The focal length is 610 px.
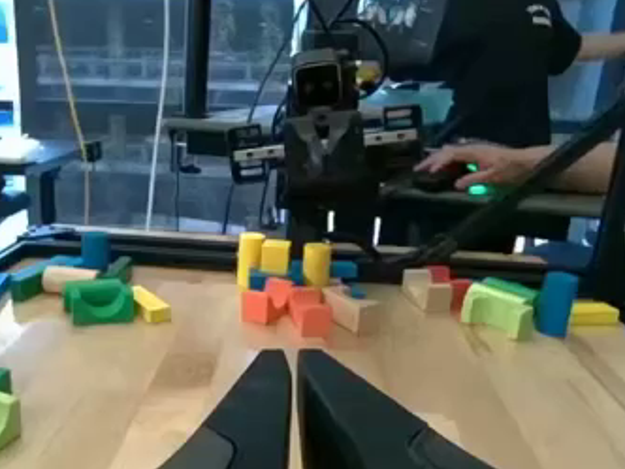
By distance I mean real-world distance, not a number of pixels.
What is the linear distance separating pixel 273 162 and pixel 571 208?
1.870 ft

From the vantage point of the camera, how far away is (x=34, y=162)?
1.886 m

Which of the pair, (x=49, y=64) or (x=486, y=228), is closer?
(x=486, y=228)

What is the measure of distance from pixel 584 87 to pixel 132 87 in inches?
95.95

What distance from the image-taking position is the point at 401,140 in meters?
0.595

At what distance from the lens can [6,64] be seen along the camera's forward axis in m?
3.222

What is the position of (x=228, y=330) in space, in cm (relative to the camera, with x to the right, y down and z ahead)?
(-8.3, 9.4, 58.5)

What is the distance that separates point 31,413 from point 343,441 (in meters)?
0.406

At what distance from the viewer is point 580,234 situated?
991mm

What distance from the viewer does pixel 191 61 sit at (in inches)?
45.54

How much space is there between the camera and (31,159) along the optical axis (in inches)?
75.30

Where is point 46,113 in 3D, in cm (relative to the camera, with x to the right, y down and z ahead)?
(-150.7, -68.4, 330.8)

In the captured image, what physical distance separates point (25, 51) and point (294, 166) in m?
3.226

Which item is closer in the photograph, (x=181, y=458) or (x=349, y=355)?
(x=181, y=458)

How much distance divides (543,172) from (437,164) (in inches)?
13.28

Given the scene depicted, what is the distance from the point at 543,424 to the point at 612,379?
126mm

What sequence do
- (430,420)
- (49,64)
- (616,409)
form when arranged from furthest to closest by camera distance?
1. (49,64)
2. (616,409)
3. (430,420)

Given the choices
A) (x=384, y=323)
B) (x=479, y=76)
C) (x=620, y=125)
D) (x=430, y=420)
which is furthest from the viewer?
(x=479, y=76)

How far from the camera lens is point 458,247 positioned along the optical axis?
76.7cm

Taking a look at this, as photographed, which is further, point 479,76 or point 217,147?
point 479,76

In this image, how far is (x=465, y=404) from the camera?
1.609ft

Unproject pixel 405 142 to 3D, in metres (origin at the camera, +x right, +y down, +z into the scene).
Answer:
(0.084, -0.085, 0.596)

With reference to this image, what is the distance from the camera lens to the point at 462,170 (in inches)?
42.02
